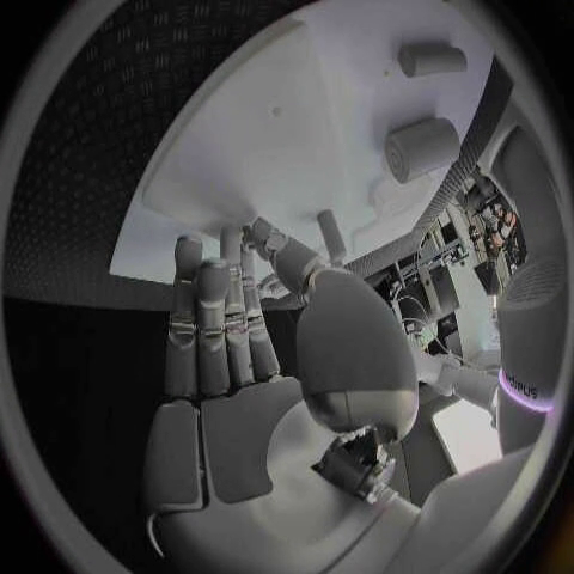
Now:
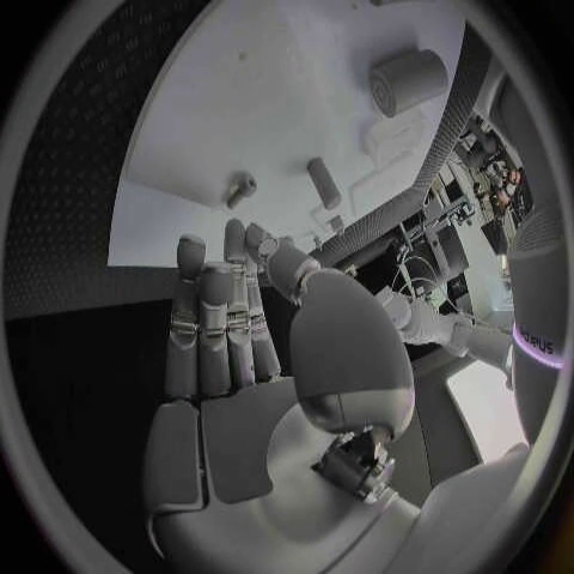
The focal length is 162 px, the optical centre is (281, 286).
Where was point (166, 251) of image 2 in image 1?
[167, 269]
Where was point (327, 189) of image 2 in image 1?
[333, 240]
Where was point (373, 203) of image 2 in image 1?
[372, 246]
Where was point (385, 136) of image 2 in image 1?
[392, 192]
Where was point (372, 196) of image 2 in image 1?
[372, 241]
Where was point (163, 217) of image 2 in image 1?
[172, 240]
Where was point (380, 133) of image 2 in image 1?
[388, 189]
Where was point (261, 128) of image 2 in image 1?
[281, 179]
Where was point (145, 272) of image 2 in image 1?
[145, 284]
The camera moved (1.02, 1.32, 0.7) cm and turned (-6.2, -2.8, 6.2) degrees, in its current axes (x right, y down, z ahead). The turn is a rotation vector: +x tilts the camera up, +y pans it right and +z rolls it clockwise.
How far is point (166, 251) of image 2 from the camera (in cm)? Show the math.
Match in image 1: (167, 269)
Lens distortion: too large to triangulate
Depth by eye: about 15.1 cm
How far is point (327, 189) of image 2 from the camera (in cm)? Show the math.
Match in image 1: (333, 240)
Lens distortion: too large to triangulate
Depth by eye: about 11.2 cm
